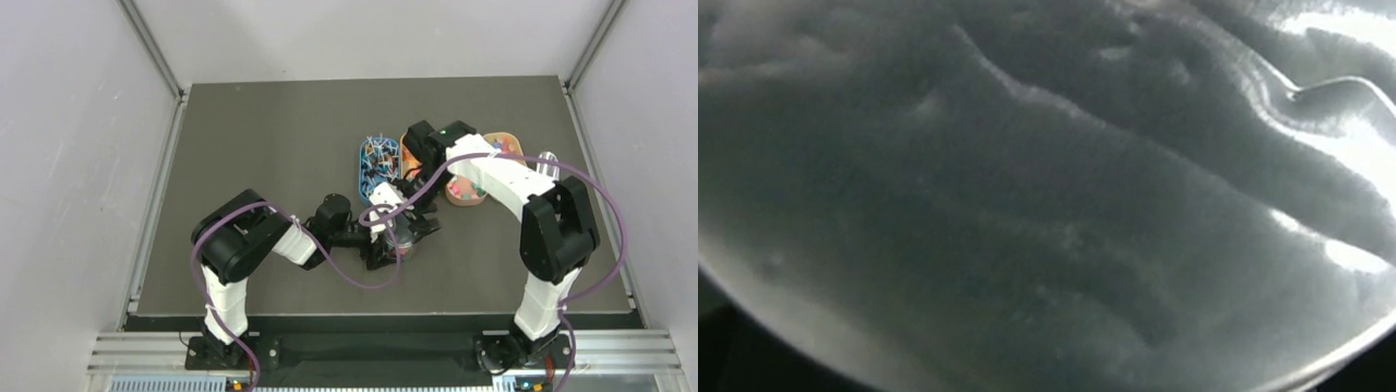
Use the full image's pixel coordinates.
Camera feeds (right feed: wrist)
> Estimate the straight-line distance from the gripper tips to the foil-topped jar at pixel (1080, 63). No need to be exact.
~0.09 metres.
